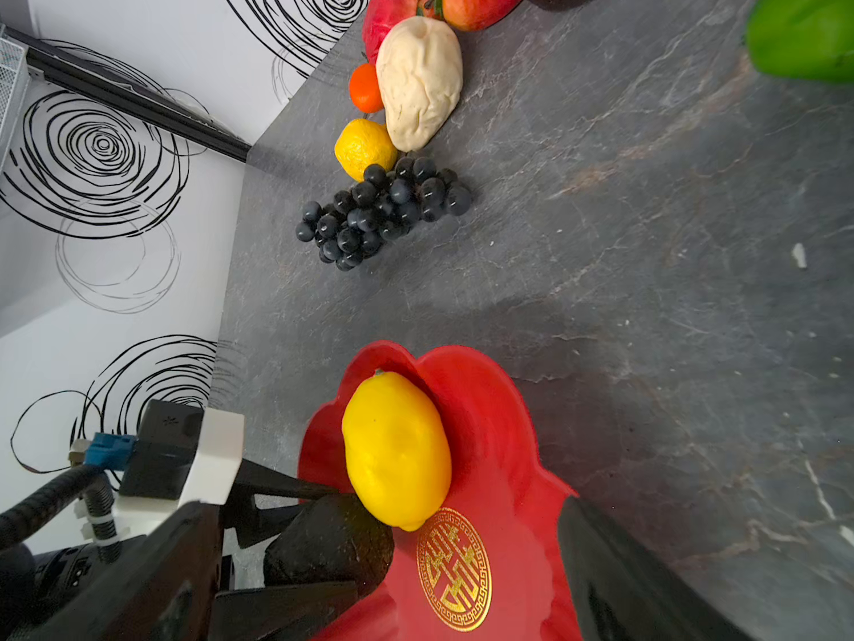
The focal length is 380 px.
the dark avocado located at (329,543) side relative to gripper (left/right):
left
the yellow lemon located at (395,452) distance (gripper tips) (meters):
0.114
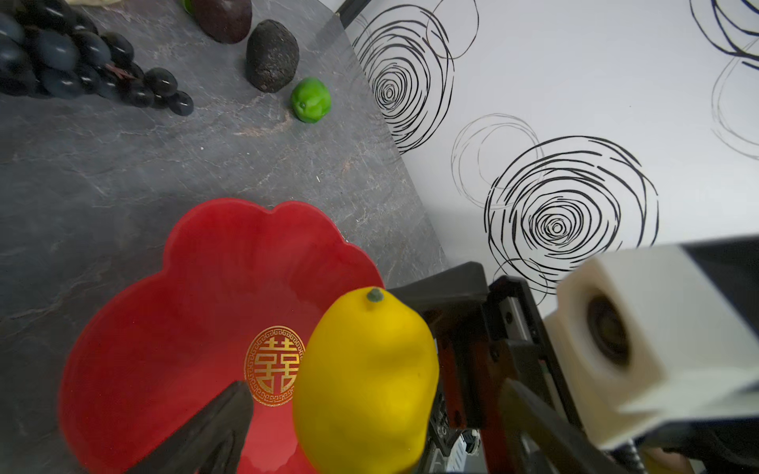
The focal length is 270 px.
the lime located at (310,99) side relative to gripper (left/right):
left
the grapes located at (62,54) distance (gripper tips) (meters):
0.231
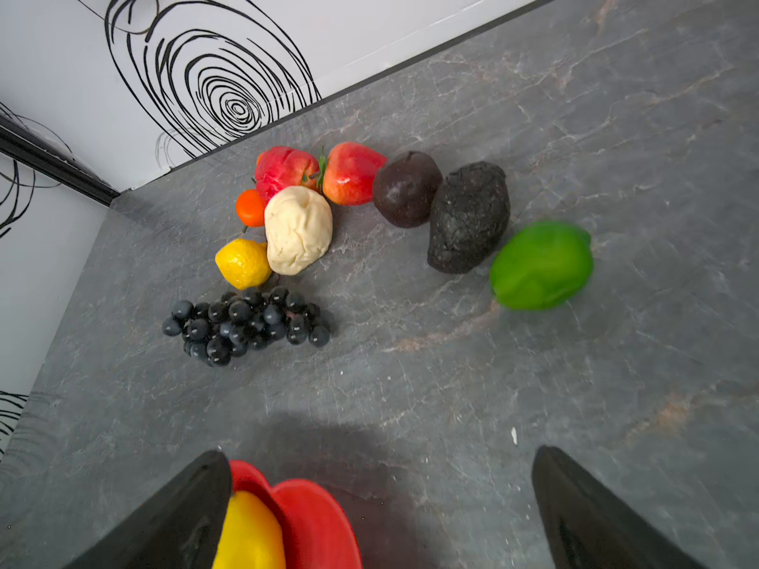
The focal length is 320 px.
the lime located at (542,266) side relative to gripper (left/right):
right
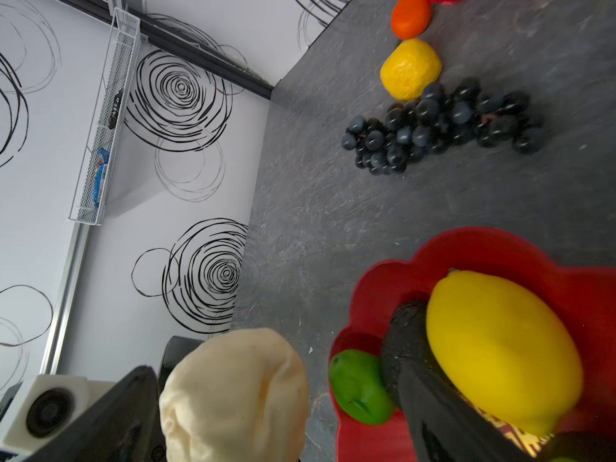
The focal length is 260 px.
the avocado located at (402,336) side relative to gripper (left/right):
right
